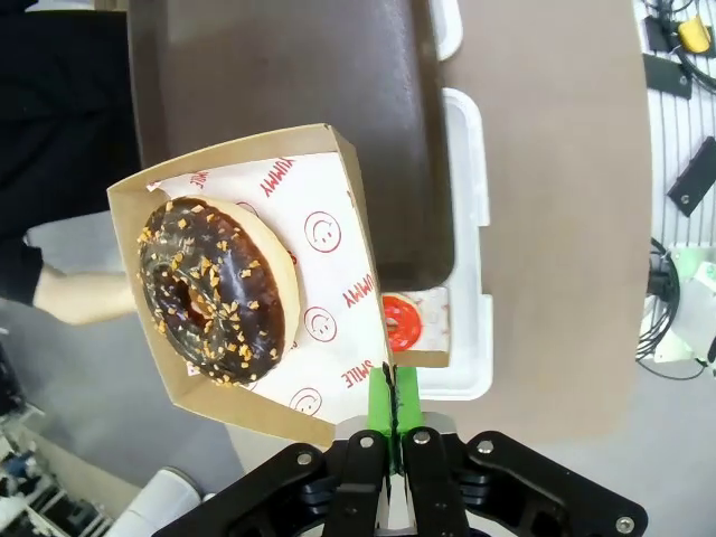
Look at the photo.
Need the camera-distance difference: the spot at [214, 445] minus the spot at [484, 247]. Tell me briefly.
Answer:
Something like 68.9 in.
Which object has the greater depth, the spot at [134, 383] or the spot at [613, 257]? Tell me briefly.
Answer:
The spot at [134, 383] is deeper.
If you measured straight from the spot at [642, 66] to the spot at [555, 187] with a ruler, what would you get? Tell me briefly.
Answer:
It's about 8.7 in.
